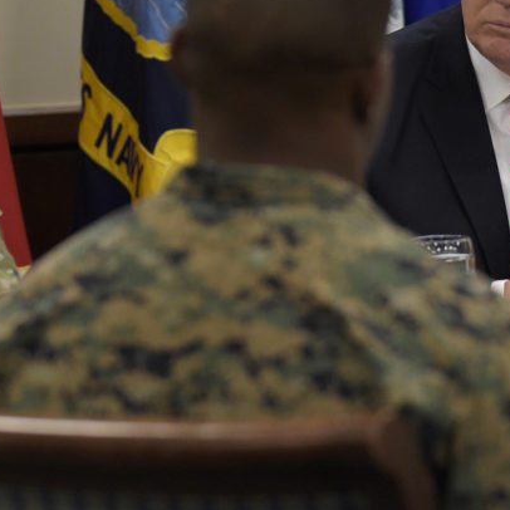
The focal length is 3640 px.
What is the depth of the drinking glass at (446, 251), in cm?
432.6
